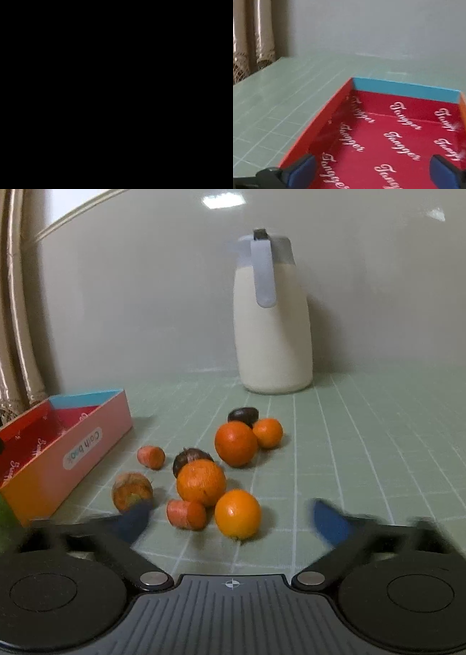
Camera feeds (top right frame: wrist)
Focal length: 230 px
In the actual world, the spot at column 457, row 148 is how far from the spot at column 277, row 158? -> The spot at column 457, row 148 and the spot at column 277, row 158 are 224mm apart.
In the actual world, the spot at column 379, row 126 is how far from the spot at column 359, row 109? -> The spot at column 379, row 126 and the spot at column 359, row 109 are 48mm apart.
In the actual world, the spot at column 434, row 30 is how far from the spot at column 308, row 87? -> The spot at column 434, row 30 and the spot at column 308, row 87 are 323mm apart.
If you measured from the camera, would the spot at column 457, row 148 or the spot at column 379, row 126 be closer? -> In the comparison between the spot at column 457, row 148 and the spot at column 379, row 126, the closer to the camera is the spot at column 457, row 148.
